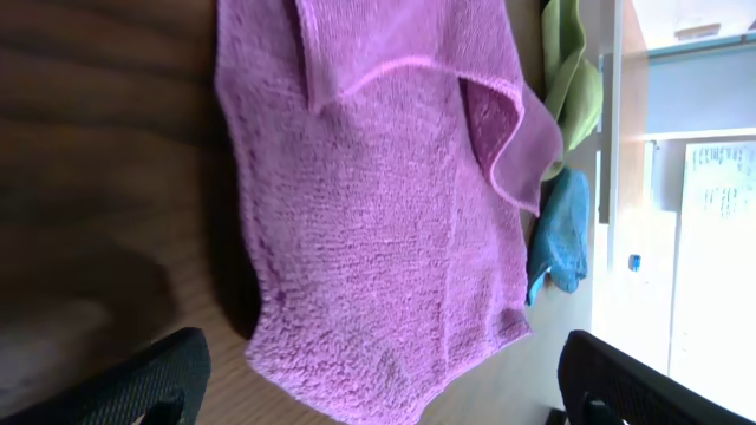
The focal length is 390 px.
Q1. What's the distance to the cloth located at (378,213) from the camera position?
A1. 17.6cm

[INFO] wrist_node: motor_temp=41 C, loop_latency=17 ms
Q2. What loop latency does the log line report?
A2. The log line reports a loop latency of 17 ms.

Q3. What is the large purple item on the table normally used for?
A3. It is normally used for wiping or drying things.

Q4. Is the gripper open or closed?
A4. The gripper is open.

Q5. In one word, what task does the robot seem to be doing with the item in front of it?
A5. Folding

